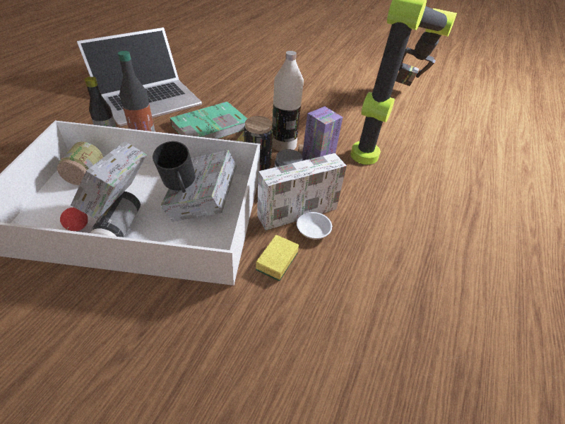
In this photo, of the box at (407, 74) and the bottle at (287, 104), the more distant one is the box.
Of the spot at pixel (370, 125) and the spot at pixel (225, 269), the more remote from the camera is the spot at pixel (370, 125).
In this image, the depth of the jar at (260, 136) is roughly 1050 millimeters.
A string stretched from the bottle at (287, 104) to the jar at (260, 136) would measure 143 millimeters.
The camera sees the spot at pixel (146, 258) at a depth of 810 millimeters.
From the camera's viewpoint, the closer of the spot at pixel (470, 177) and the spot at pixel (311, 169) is the spot at pixel (311, 169).
